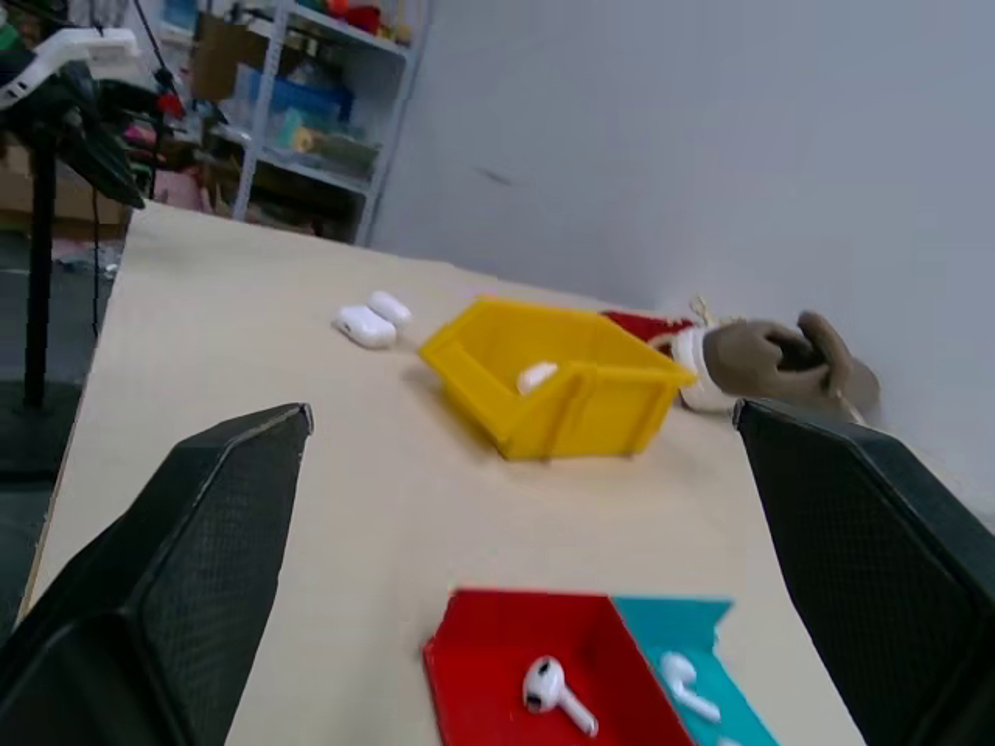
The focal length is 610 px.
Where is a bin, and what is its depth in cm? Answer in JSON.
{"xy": [544, 407], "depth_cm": 41.4}
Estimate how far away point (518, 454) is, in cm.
45.1
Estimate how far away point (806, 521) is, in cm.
7.9
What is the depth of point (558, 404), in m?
0.417
